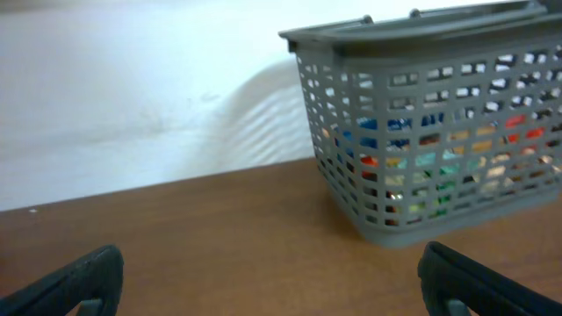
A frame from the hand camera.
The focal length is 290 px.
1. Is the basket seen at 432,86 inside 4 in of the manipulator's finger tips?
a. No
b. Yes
a
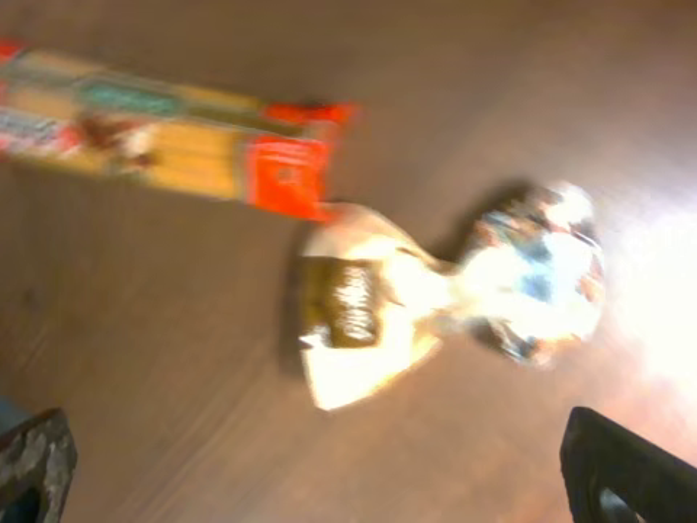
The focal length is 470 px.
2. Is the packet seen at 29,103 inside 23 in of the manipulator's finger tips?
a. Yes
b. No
a
